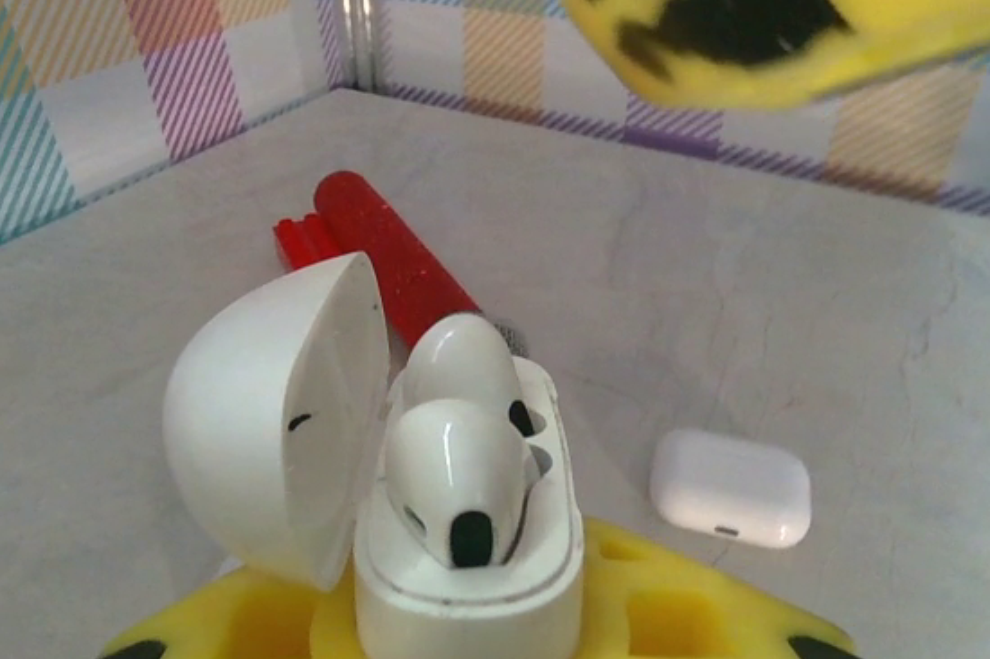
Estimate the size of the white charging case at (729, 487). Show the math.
Real span ≈ 5.9 cm
Edges: (652, 470), (810, 505)
Apparent span = √((810 − 652)² + (505 − 470)²) = 162 px
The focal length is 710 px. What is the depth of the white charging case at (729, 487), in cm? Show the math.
Distance from the camera = focal length × real span ÷ apparent span = 710 × 5.9 ÷ 162 = 25.9 cm
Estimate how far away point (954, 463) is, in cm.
30.1
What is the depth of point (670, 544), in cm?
26.9
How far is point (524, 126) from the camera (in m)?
0.626
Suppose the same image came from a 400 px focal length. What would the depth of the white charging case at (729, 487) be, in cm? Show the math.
Distance from the camera = focal length × real span ÷ apparent span = 400 × 5.9 ÷ 162 = 14.6 cm
